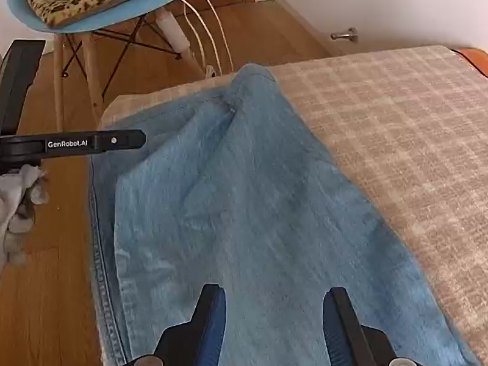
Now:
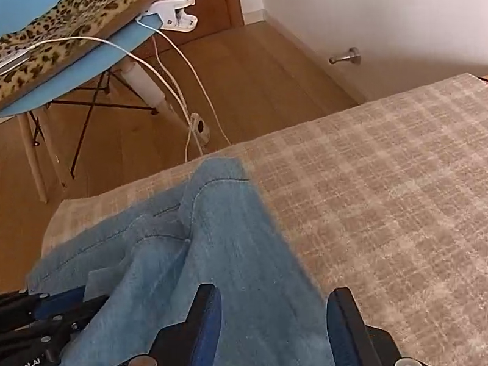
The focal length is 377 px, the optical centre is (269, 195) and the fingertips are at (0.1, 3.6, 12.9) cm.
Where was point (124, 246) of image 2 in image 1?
[178, 119]
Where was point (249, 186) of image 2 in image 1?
[275, 85]
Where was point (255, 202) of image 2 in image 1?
[279, 95]
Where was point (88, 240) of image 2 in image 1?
[146, 114]
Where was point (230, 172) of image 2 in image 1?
[264, 73]
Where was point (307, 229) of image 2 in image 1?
[315, 115]
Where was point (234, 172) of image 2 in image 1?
[266, 74]
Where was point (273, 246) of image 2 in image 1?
[292, 118]
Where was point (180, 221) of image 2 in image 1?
[226, 102]
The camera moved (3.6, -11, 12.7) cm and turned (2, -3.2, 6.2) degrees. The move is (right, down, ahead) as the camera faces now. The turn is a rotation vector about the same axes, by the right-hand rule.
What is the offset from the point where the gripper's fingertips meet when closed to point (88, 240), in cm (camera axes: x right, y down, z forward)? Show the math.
In image 1: (146, 114)
Lens distortion: too large to triangulate
Depth by eye: about 30.9 cm
Right of the camera: about -16.2 cm
Down from the camera: about 4.0 cm
From the fingertips = (right, down, depth) - fingertips = (-16.2, 4.0, 30.9) - (0.1, 3.6, 12.9) = (-16.3, 0.4, 18.0) cm
Is that point where the fingertips would close? no
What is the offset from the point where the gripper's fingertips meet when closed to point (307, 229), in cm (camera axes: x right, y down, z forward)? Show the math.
In image 1: (315, 115)
Lens distortion: small
Corrected for the turn = (315, 115) rotated by (-2, 3.2, -6.2) degrees = (328, 122)
Disparity in y = 122 - 229 = -107 px
Pixels from centre = 122 - 195 = -73 px
Depth = (focal length * move down - pixels from centre * move ahead) / disparity = (377 * (-11) - (-73) * 12.7) / (-107) = (-4147 - (-927.1)) / (-107) = -3219.9 / (-107) = 30.1 cm
Right of the camera = (x - centre x) * depth / focal length = (307 - 269) * 30.1 / 377 = 3.0 cm
Down from the camera = (y - centre y) * depth / focal length = (229 - 195) * 30.1 / 377 = 2.7 cm
From the fingertips = (right, down, depth) - fingertips = (3.0, 2.7, 30.1) - (0.1, 3.6, 12.9) = (2.9, -0.9, 17.2) cm
Is that point where the fingertips would close? no
